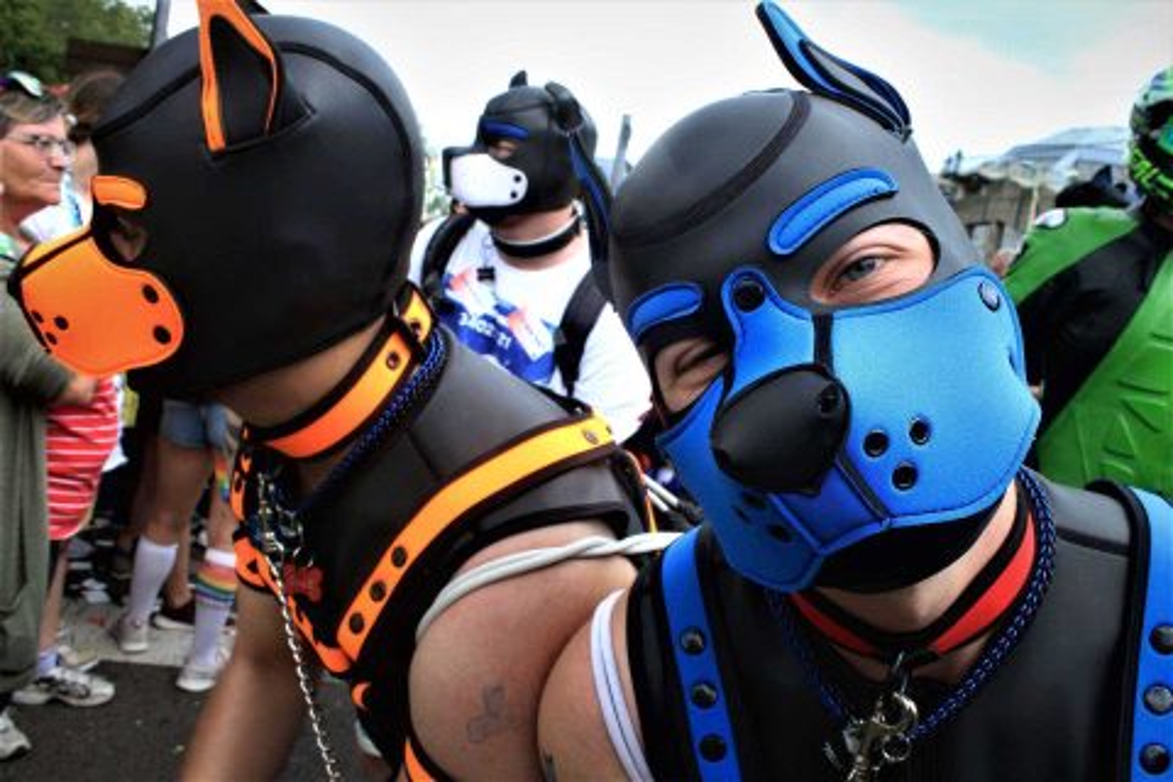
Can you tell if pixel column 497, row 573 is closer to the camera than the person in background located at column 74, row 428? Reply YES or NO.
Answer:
YES.
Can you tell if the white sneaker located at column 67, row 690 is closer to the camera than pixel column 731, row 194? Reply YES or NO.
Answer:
NO.
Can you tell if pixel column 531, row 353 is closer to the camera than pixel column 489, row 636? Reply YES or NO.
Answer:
NO.
